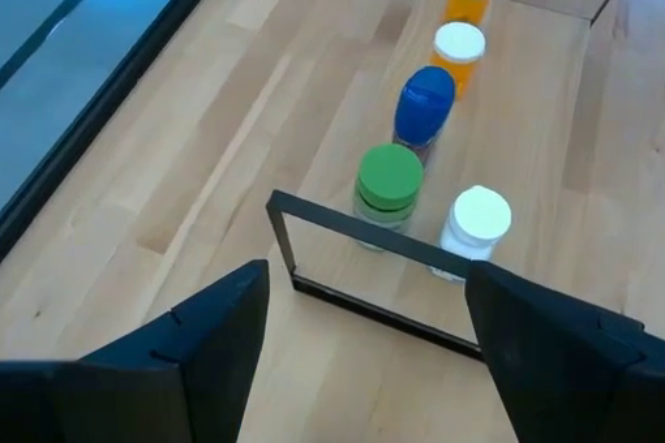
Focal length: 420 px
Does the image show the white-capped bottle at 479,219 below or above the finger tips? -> above
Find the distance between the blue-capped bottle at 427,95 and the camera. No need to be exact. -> 12 in
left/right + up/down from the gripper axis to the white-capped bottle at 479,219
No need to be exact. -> right by 4 in / down by 2 in
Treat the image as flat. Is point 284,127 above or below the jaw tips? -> above
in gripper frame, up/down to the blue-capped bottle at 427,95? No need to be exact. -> up by 1 in
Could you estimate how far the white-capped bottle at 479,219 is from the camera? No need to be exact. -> 11 in
